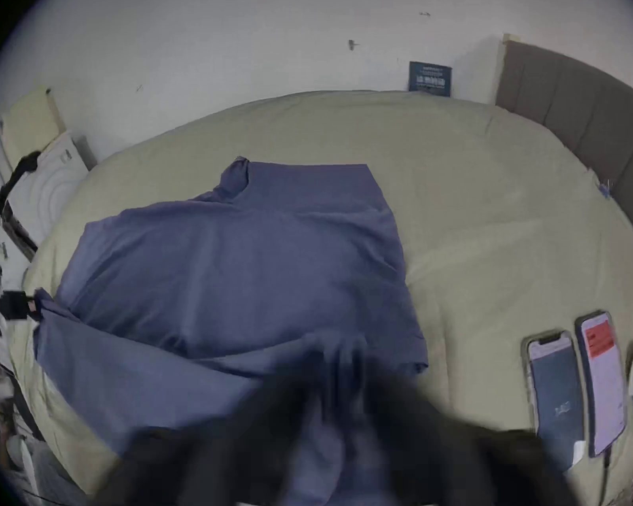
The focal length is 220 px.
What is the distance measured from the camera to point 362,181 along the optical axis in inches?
8.43

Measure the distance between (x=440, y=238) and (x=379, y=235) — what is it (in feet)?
0.20

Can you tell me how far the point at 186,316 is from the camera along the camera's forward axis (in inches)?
7.27

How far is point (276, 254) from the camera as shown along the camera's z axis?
0.647ft

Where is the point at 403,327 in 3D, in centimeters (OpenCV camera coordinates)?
(5.8, 5.0, 13.7)

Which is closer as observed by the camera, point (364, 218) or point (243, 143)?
point (364, 218)

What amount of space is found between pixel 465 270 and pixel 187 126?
0.82m

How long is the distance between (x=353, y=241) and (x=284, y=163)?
0.18m

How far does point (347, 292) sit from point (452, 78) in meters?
0.75

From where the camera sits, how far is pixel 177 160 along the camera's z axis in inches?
16.32

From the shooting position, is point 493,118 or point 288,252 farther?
point 493,118

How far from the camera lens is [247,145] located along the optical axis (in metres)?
0.36

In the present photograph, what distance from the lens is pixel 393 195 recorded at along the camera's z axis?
0.22m

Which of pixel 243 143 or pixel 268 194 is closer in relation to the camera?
pixel 268 194

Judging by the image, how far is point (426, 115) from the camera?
316 mm

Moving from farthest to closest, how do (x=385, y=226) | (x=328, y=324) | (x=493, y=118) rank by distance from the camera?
(x=493, y=118) > (x=385, y=226) > (x=328, y=324)

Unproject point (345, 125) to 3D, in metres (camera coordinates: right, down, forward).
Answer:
(0.043, -0.211, 0.331)

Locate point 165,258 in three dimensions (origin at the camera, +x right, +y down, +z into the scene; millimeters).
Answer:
(-175, 4, 225)

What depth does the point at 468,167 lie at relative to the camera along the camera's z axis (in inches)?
8.88

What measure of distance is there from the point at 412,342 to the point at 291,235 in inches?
5.25

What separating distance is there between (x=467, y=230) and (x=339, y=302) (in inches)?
5.58

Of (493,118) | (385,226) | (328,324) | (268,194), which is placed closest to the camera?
(328,324)

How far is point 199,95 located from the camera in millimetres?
739
